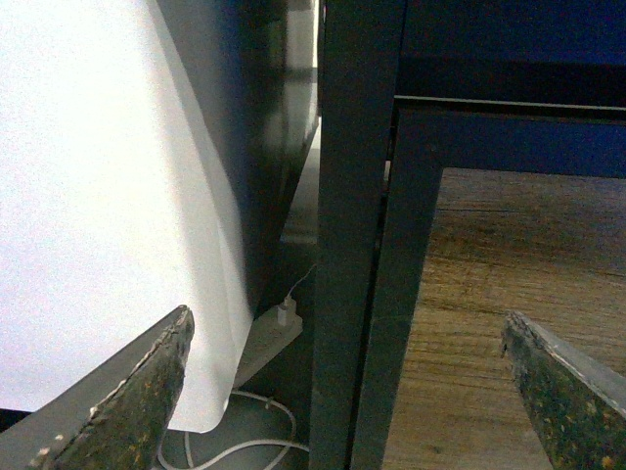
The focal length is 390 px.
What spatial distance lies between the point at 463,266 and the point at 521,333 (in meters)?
0.172

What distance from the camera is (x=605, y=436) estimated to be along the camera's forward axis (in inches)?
2.70

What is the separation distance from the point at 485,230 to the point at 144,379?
8.51 inches

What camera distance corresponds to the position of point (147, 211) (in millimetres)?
215

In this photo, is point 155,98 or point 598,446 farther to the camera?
point 155,98

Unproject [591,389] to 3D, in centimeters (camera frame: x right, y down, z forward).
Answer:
(5.1, 2.8, 7.1)

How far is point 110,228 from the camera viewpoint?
22.1 centimetres

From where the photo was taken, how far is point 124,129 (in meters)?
0.189

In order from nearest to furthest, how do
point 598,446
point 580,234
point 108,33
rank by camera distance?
point 598,446 → point 108,33 → point 580,234

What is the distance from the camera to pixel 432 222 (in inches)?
8.70

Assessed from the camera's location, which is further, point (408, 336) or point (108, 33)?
point (408, 336)

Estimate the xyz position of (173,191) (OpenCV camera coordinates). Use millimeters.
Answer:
(-74, -25, 208)

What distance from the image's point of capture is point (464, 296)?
26.9cm

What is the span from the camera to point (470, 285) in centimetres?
26.2

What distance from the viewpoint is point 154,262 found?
0.233 metres

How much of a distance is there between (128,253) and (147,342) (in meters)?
0.167

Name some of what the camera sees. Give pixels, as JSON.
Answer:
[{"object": "white cable", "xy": [236, 449]}, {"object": "white power strip", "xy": [279, 332]}, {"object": "white sheet", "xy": [87, 197]}]

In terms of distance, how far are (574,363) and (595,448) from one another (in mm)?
15
